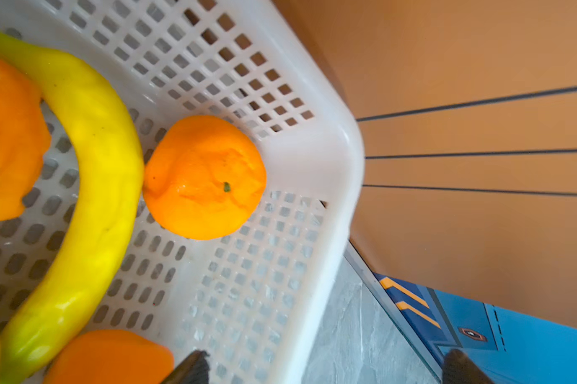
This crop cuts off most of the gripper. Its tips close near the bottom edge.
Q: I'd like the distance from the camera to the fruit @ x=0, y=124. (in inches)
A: 4.2 in
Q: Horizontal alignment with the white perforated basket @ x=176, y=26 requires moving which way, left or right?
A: Left
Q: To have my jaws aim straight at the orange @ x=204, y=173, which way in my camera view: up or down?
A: Up
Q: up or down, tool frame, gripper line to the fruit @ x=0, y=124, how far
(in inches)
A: 2.6 in up
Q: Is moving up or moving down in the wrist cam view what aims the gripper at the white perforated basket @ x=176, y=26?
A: Up
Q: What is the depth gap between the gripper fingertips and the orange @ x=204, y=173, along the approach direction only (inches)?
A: 3.7 in
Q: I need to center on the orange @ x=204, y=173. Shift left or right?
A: Left
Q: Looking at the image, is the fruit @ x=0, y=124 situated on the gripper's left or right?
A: Left
